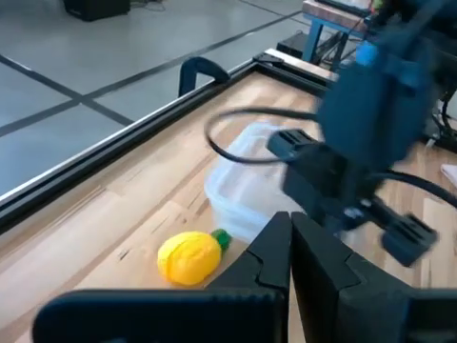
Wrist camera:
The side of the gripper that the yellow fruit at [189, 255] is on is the left.
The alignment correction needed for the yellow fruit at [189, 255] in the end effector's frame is 0.081 meters to the left and 0.109 meters down.
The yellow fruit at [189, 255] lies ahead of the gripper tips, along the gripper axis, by 0.141 meters.
